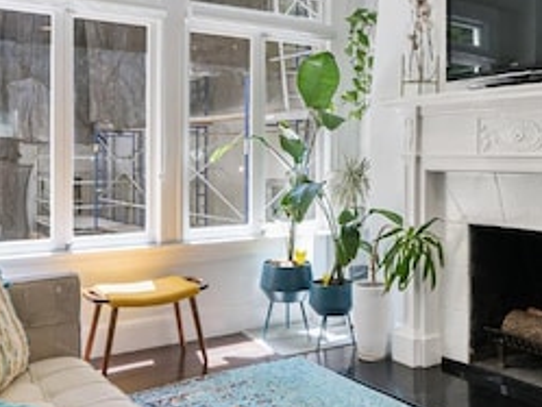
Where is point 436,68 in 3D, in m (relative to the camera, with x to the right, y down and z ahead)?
(0.93, -0.75, 3.65)

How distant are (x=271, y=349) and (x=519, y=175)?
1.93 metres

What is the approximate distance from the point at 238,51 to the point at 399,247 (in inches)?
79.0

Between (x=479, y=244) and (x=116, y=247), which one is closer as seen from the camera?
(x=479, y=244)

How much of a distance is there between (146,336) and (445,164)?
2.14 m

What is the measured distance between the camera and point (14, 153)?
4.22m

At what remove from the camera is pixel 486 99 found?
3.16 meters

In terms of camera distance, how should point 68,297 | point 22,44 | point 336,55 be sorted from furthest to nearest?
point 336,55 → point 22,44 → point 68,297

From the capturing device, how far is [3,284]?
259cm

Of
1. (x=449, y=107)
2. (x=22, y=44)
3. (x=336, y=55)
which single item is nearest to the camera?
(x=449, y=107)

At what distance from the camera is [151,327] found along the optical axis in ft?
14.5

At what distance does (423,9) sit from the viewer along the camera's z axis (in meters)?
3.62

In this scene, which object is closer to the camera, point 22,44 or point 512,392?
point 512,392

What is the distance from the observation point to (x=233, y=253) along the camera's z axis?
4733mm

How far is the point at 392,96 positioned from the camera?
13.0 ft

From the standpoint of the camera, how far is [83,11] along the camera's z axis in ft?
14.1

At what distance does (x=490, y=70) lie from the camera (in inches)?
127

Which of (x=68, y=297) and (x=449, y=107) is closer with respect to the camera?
(x=68, y=297)

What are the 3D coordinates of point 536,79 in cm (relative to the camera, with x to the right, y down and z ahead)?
(128, -60, 308)

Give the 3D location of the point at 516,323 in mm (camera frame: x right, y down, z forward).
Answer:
(1295, 626, 3447)

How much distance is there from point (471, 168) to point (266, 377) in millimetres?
1529

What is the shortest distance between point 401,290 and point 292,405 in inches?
33.8

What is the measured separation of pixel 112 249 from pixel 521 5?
9.11 feet
